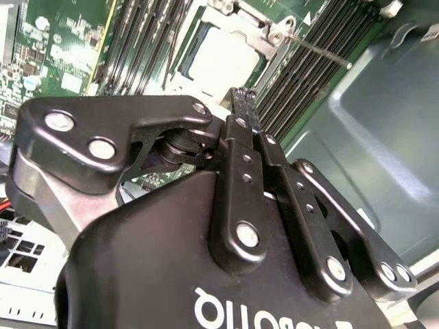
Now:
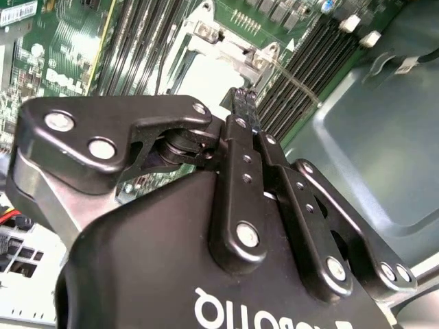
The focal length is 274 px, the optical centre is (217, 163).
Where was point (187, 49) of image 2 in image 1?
[201, 21]
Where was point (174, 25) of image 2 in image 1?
out of view
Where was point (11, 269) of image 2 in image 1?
[9, 264]
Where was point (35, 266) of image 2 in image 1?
[35, 260]
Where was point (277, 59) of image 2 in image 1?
[293, 34]
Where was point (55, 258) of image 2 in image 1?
[57, 249]
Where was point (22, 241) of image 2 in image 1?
[21, 234]
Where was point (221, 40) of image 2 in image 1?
[236, 11]
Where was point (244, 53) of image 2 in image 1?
[260, 26]
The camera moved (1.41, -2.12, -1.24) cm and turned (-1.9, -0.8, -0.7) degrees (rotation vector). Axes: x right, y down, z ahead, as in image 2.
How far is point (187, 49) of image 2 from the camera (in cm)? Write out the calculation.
Same point in image 1: (201, 21)
Lens distortion: small
Corrected for the turn = (201, 21) rotated by (1.9, 0.8, 0.7) degrees = (206, 9)
Shift in y = 9 - 49 = -40 px
Pixels from centre = 9 - 163 = -154 px
Depth = (focal length * move down - pixels from centre * move ahead) / shift = (274 * (-2.12) - (-154) * (-1.24)) / (-40) = (-580.88 - 190.96) / (-40) = -771.84 / (-40) = 19.3 cm
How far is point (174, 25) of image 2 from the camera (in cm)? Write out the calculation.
Same point in image 1: out of view, so can't triangulate
Estimated depth: about 18.9 cm
